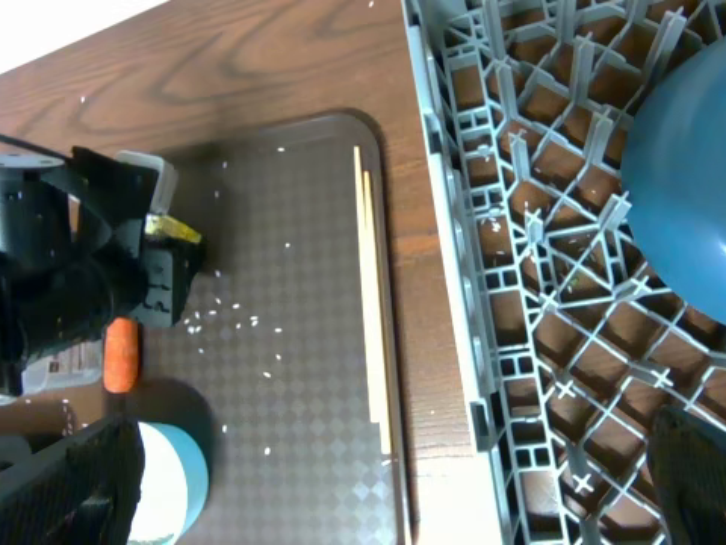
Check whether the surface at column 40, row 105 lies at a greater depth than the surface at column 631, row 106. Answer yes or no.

Yes

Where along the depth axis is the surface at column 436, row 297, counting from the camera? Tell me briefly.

Depth: 0.407 meters.

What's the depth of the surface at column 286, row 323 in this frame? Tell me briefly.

About 0.449 meters.

